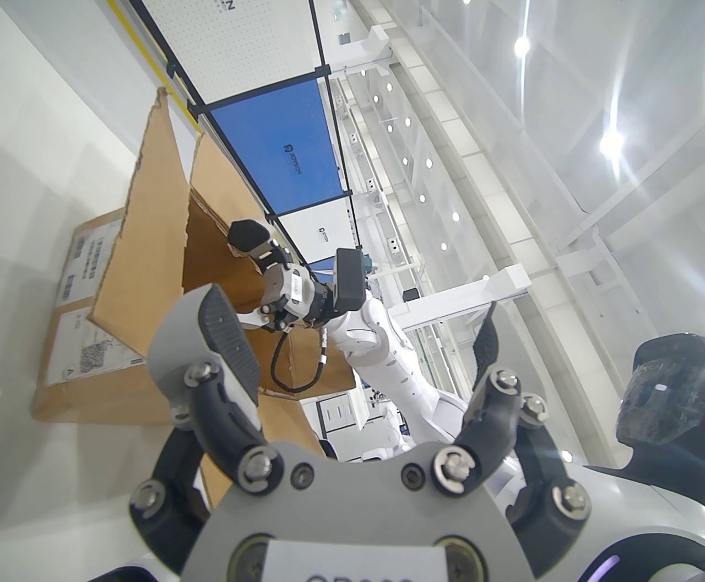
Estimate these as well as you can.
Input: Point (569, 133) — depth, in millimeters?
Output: Estimated at 3546 mm.
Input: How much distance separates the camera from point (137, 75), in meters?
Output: Roughly 1.451 m.
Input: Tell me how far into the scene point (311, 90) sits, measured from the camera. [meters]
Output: Roughly 2.166 m.
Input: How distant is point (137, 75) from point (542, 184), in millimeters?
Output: About 5210 mm.
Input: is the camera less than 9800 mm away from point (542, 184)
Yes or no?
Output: yes
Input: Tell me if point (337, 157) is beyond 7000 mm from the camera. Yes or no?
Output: no
